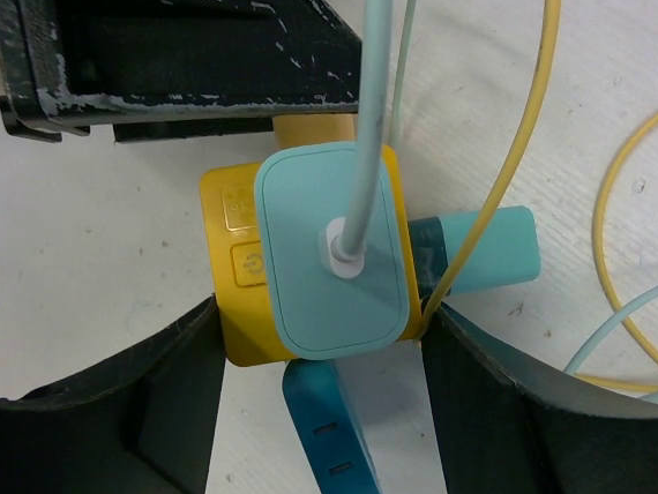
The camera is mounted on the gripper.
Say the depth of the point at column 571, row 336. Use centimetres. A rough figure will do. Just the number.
18

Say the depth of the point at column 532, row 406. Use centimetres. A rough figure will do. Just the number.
7

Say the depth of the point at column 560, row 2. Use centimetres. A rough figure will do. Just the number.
18

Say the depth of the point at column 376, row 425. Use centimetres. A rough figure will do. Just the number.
20

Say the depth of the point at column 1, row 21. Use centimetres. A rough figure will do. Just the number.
8

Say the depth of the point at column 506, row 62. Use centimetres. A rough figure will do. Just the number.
18

